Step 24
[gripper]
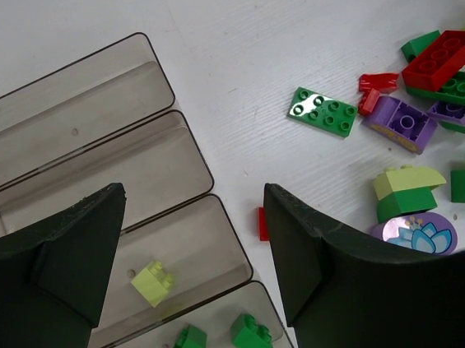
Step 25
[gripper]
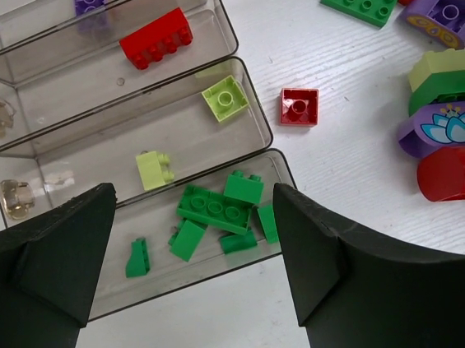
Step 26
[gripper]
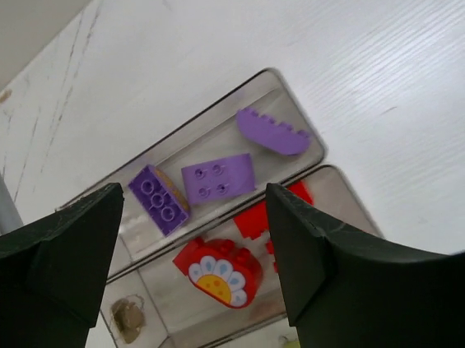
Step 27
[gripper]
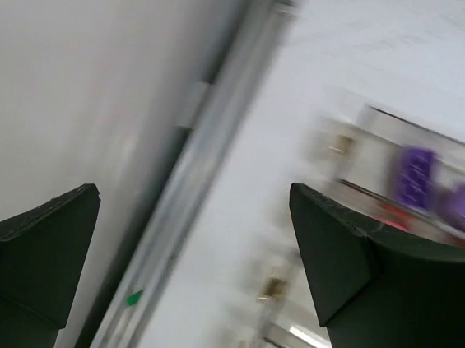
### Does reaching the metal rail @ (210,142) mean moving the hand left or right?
right

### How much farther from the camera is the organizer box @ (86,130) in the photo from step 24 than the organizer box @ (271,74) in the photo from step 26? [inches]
2.2 in

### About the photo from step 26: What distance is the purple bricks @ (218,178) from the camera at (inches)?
10.3 in

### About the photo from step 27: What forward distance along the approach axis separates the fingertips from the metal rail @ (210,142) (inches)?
7.4 in

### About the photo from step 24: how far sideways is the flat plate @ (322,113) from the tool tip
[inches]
right by 4.9 in

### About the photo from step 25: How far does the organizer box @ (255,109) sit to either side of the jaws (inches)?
right by 2.2 in

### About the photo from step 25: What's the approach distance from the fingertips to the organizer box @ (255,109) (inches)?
5.7 in

